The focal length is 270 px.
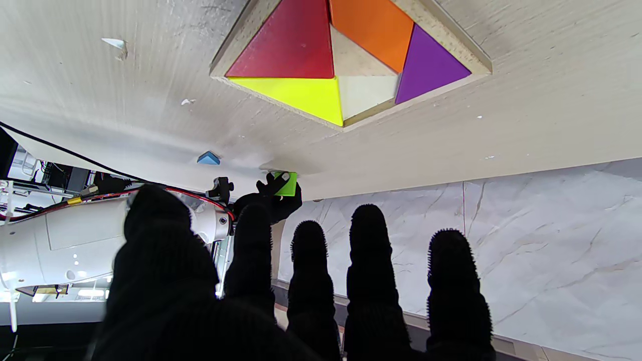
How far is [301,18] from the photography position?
0.165 metres

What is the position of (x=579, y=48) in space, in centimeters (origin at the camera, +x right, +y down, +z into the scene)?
(18.0, -9.3, 18.1)

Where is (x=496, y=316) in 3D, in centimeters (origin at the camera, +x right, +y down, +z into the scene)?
(32.0, 22.5, 47.4)

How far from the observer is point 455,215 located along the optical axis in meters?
0.560

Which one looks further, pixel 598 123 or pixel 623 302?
pixel 623 302

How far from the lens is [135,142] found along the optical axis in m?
0.476

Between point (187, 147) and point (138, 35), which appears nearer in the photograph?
point (138, 35)

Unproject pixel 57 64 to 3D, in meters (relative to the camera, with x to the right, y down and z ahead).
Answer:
(-0.251, -0.120, 0.264)

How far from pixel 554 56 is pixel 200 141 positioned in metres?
0.430

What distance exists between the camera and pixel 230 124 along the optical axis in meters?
0.361

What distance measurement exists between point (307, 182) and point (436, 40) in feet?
1.602

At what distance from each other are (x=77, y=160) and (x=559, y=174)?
982 mm

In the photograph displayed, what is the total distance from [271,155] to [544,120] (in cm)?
36.4

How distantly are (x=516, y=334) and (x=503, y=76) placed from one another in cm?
44.2

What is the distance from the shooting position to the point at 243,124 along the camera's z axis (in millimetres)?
358

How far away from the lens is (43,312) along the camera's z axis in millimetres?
4037

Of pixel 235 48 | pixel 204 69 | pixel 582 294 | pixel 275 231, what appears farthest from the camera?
pixel 275 231

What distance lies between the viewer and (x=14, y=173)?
1.626m

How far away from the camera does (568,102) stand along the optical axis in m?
0.239

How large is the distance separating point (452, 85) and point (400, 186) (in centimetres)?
38.1

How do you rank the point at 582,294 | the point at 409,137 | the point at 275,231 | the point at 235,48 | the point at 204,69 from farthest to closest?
the point at 275,231 > the point at 582,294 > the point at 409,137 > the point at 204,69 > the point at 235,48

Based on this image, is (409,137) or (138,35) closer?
(138,35)

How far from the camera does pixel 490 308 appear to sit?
1.585 ft
